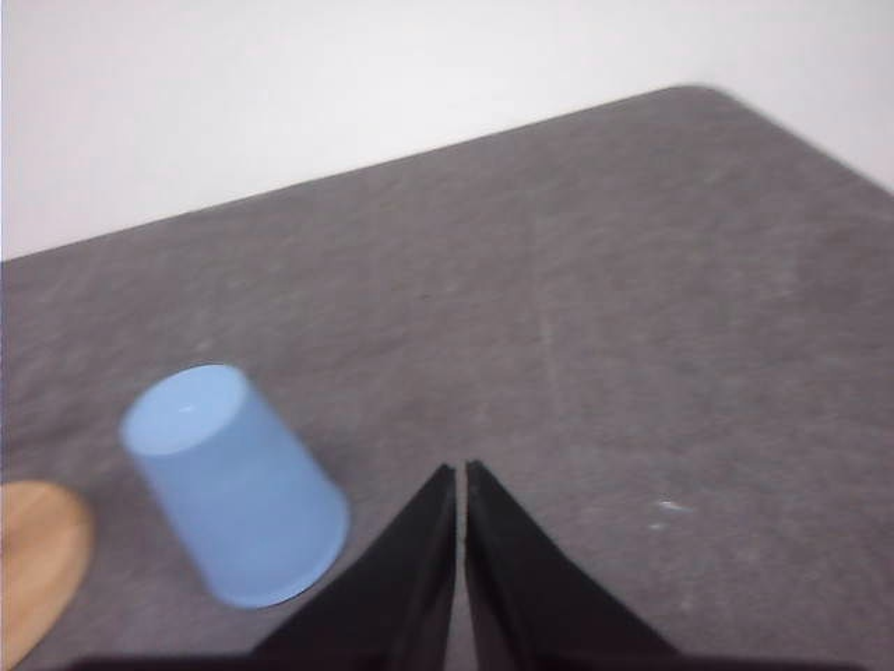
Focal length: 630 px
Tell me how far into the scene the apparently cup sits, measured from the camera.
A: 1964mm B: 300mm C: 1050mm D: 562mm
B: 300mm

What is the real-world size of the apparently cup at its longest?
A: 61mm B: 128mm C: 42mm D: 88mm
B: 128mm

